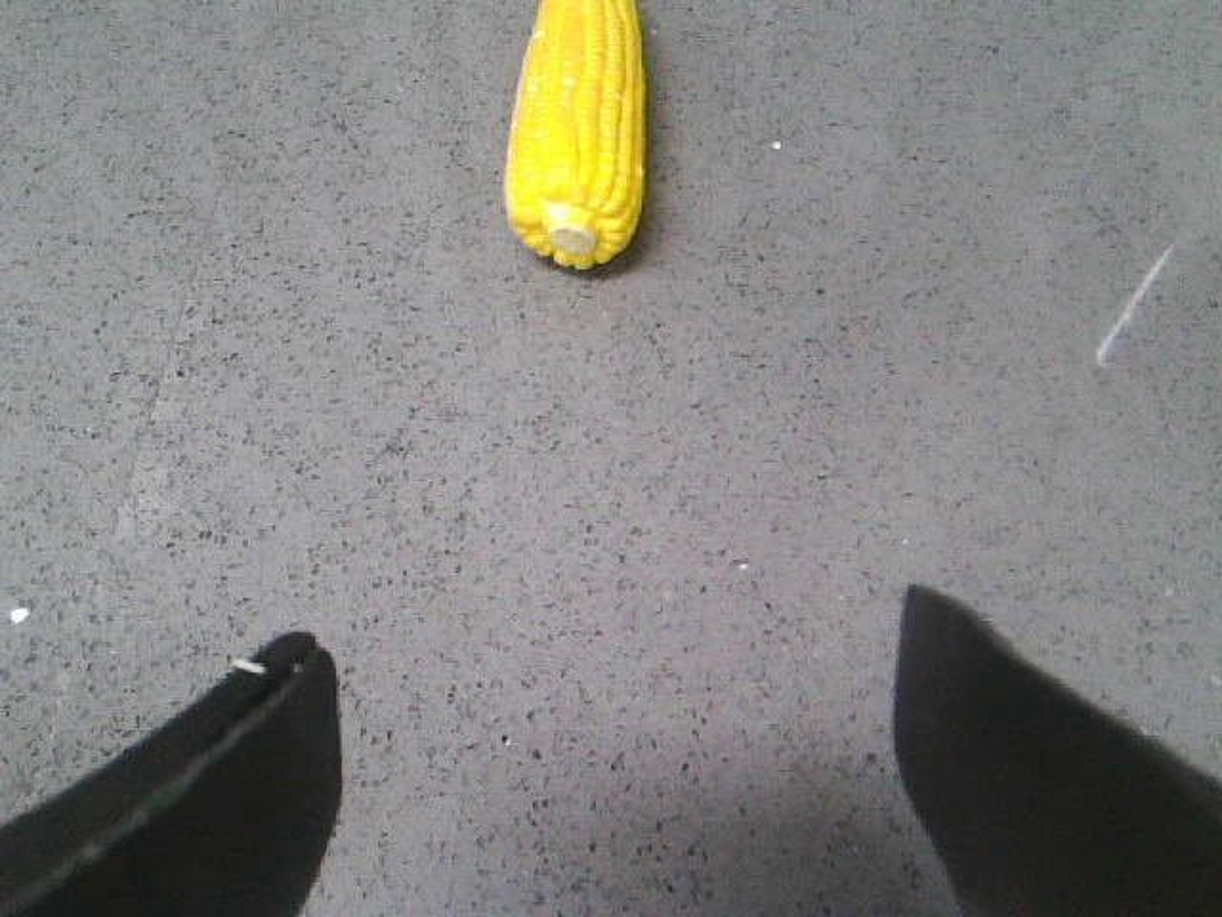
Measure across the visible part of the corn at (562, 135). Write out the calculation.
True span ≈ 5.1 cm
Endpoints: (510, 135), (646, 135)
Span in pixels = 646 - 510 = 136 px
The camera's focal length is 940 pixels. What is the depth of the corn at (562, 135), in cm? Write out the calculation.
Distance from the camera = focal length * true span / span in pixels = 940 * 5.1 / 136 = 35.2 cm
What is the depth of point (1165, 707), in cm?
27.8
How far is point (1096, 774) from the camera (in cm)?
7.8
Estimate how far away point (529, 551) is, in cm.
30.0
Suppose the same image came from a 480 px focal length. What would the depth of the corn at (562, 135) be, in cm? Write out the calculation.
Distance from the camera = focal length * true span / span in pixels = 480 * 5.1 / 136 = 18.0 cm
